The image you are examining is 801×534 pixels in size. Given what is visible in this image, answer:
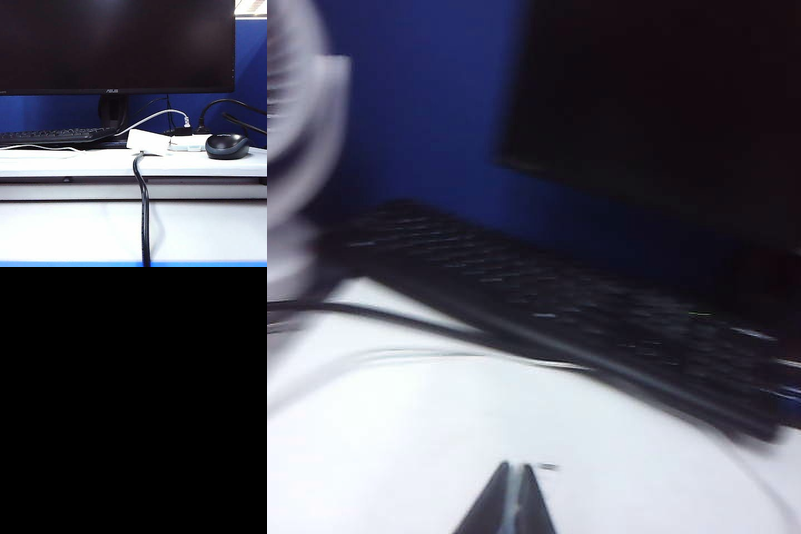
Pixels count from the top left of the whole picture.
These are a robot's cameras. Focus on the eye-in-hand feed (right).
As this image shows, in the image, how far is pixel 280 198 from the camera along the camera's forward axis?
48.0 cm

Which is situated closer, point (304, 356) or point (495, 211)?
point (304, 356)

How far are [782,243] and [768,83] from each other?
0.479 feet

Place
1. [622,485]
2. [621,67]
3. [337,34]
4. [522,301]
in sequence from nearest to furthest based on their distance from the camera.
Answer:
1. [622,485]
2. [621,67]
3. [522,301]
4. [337,34]

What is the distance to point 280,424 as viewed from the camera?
0.317m

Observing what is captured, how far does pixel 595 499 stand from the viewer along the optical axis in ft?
1.064

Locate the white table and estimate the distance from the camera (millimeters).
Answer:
(423, 446), 329 millimeters

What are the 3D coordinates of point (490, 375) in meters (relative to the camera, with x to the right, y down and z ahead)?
(-0.034, 0.087, 0.405)

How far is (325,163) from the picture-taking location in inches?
19.33

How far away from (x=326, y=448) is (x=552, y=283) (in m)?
0.249

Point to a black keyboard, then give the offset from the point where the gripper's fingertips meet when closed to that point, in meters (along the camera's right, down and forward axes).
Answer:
(566, 306), offset (0.034, -0.002, 0.370)

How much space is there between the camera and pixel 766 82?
39.7cm

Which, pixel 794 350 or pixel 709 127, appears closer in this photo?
pixel 709 127

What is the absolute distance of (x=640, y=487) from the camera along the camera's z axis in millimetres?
341

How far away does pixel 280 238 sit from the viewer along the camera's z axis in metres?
0.493

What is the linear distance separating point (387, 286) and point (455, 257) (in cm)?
7.1

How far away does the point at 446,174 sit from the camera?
588 millimetres

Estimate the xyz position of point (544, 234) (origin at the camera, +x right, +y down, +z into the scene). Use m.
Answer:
(0.013, -0.040, 0.611)

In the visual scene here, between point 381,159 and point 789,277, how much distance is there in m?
0.464
